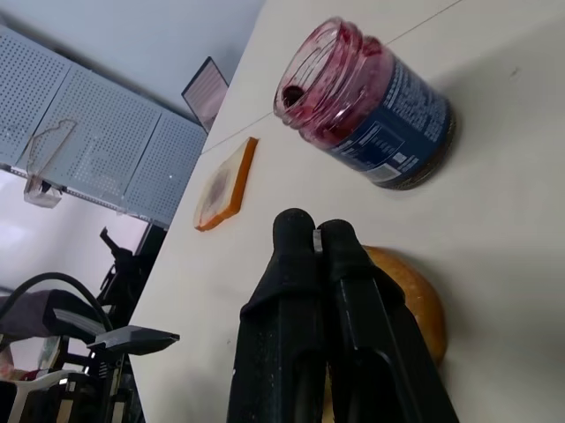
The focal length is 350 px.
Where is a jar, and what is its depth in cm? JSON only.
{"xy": [350, 97], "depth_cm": 14.6}
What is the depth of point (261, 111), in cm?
48.1
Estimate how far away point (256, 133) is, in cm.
45.9
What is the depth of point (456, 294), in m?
0.139
